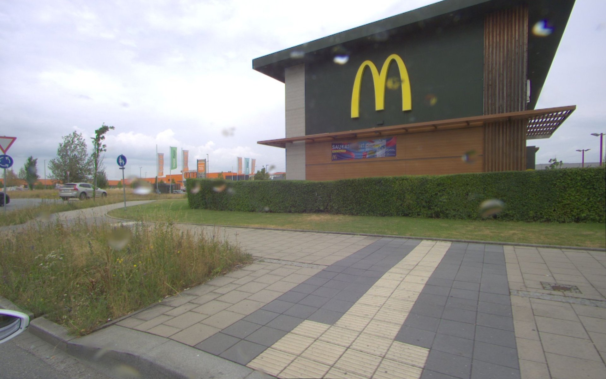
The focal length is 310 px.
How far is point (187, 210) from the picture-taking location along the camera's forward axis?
1624 centimetres

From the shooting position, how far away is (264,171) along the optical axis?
54.8 m

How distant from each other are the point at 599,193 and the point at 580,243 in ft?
10.5

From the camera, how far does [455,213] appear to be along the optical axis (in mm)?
9772

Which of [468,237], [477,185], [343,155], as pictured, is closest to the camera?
[468,237]

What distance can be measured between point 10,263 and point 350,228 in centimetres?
703

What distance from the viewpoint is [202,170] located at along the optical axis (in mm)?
63665

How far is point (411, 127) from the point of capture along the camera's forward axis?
1548 centimetres

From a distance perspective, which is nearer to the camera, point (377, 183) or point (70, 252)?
point (70, 252)

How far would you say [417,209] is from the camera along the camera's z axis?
10.4m

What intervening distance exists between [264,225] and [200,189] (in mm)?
8591

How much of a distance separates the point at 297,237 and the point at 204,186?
10542mm

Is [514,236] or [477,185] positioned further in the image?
[477,185]

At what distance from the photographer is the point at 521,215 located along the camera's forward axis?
8916 mm

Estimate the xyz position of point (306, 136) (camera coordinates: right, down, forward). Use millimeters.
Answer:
(212, -3380, 18690)

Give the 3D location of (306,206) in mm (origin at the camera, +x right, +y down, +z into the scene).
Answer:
(130, 427, 12957)

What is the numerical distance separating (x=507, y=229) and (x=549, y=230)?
2.69ft

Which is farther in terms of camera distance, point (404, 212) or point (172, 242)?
point (404, 212)

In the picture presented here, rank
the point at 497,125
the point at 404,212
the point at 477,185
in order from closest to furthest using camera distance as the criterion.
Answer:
the point at 477,185 < the point at 404,212 < the point at 497,125

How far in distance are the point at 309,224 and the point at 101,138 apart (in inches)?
876

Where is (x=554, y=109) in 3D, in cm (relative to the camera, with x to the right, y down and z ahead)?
(1003, -328, 1236)

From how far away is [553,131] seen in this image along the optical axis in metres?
17.0

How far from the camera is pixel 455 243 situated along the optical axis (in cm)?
644
